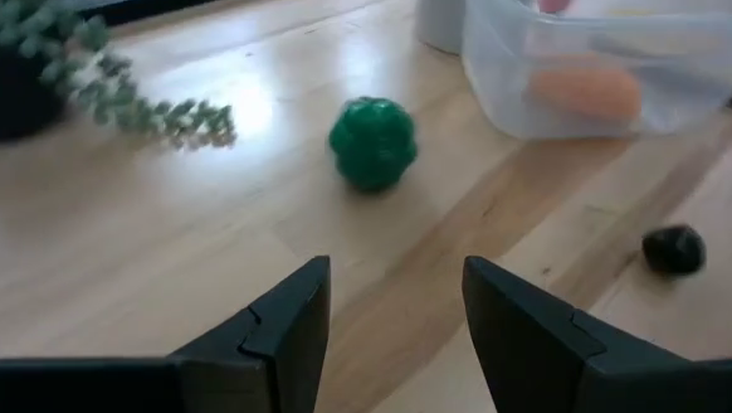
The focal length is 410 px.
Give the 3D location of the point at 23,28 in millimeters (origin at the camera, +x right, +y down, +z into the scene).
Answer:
(-180, -93, 212)

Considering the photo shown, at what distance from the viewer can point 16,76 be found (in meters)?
0.22

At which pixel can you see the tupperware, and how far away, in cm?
(604,52), 20.9 cm

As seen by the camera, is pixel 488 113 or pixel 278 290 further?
pixel 488 113

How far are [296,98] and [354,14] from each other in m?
0.14

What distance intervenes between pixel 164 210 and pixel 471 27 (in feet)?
0.73

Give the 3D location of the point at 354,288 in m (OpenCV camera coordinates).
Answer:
(-0.006, 0.038, 0.191)

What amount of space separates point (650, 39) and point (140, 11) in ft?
1.27

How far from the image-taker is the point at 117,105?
0.25 m

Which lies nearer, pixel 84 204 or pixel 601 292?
pixel 601 292

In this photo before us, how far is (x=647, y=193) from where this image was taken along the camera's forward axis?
23.8 cm

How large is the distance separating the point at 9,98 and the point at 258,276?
179 mm

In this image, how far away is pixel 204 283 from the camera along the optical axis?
191mm

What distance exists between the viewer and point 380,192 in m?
0.23

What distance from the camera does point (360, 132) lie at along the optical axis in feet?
0.67

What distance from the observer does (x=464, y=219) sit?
0.721ft

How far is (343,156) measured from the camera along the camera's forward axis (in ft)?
0.69

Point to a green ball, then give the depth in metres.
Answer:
(374,140), 0.204 metres

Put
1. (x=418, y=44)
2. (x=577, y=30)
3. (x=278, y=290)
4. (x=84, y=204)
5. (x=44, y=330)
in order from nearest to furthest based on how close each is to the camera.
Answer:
(x=278, y=290)
(x=44, y=330)
(x=577, y=30)
(x=84, y=204)
(x=418, y=44)
